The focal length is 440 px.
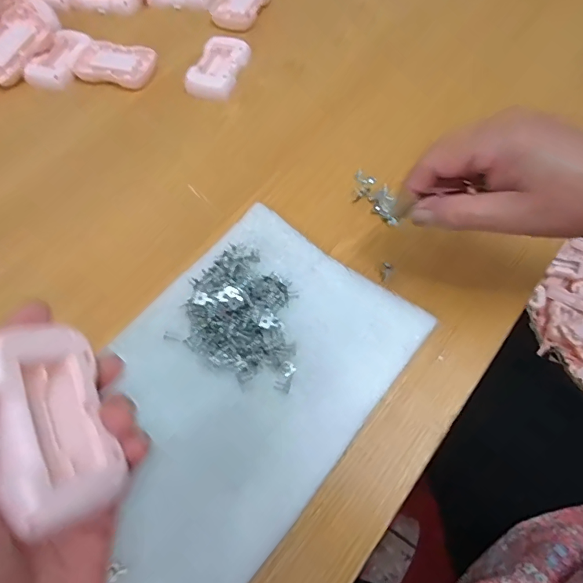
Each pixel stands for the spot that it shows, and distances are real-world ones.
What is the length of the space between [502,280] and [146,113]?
1.298 ft

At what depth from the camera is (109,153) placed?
458 millimetres

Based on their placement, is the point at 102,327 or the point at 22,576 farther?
the point at 102,327

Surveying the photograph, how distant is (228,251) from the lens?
369mm

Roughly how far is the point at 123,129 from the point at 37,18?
186mm

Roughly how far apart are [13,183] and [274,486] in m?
0.39

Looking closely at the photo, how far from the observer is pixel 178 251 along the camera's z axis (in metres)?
0.39

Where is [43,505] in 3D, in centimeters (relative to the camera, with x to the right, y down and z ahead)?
(-9.5, 8.2, 16.8)

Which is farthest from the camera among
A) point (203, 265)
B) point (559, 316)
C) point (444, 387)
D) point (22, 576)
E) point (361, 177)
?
point (559, 316)

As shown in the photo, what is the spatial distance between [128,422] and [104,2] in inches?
22.96

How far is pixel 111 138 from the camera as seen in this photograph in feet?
1.53

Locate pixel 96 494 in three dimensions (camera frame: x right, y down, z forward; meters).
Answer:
(-0.083, 0.087, 0.186)

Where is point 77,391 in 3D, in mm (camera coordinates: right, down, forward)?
(-99, 46, 202)

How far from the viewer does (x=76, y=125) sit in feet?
1.56

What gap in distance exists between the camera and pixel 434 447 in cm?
30.5

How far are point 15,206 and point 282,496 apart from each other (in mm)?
370

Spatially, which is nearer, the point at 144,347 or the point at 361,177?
the point at 144,347

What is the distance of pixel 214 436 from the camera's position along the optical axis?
1.018ft

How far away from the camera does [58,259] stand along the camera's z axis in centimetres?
38.7

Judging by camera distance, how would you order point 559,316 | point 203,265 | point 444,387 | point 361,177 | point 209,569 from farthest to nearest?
1. point 559,316
2. point 361,177
3. point 203,265
4. point 444,387
5. point 209,569

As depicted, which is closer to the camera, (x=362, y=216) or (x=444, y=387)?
(x=444, y=387)

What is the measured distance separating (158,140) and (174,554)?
1.252 ft

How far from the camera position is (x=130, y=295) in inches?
14.34
